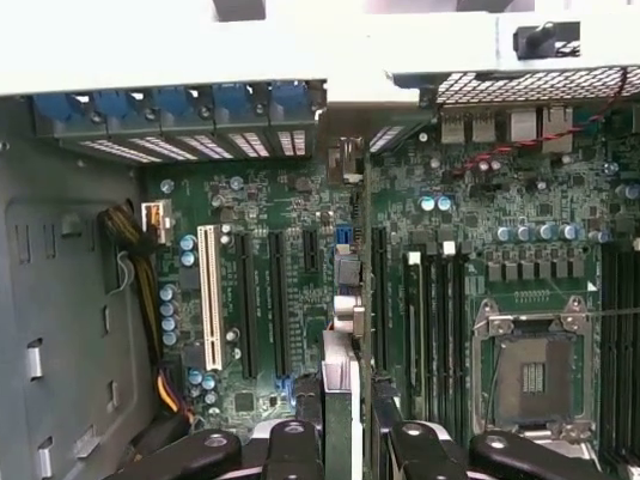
can see the CPU socket = True
camera-to-spot at (598, 137) distance = 288 mm
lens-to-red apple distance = Not in this picture
the spot at (632, 205) z distance from camera = 291 mm
